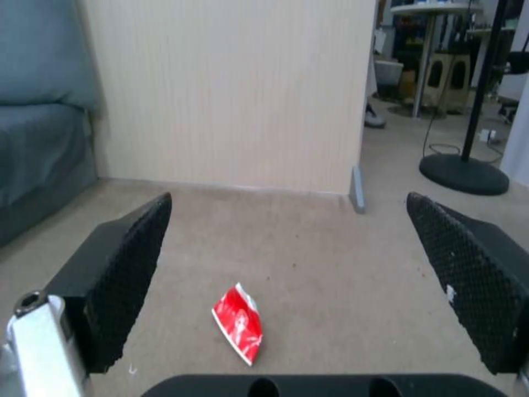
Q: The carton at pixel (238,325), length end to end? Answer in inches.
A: 5.3in
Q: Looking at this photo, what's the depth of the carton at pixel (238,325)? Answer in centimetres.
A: 60.4cm
